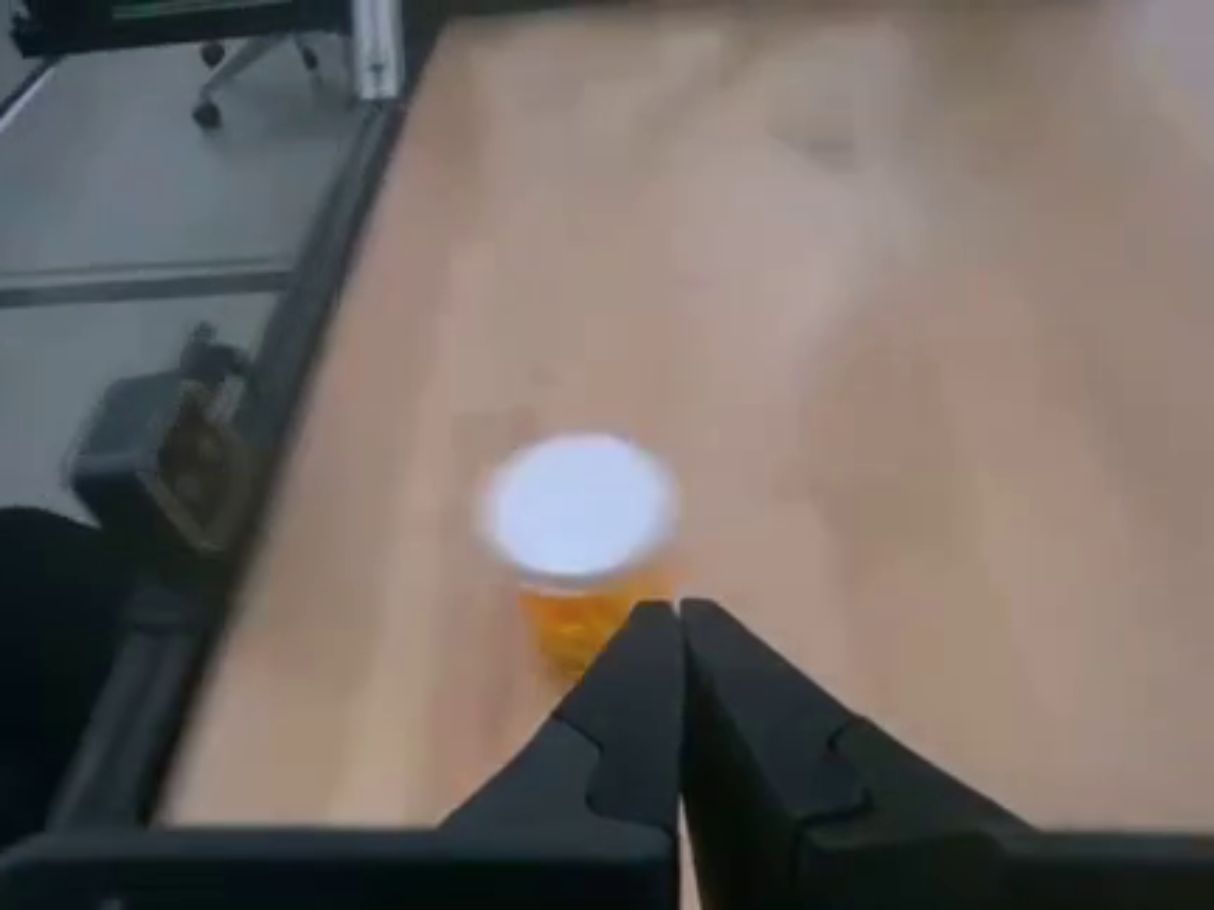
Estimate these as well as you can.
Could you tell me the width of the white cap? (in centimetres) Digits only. 4.6
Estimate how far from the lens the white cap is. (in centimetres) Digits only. 22.2
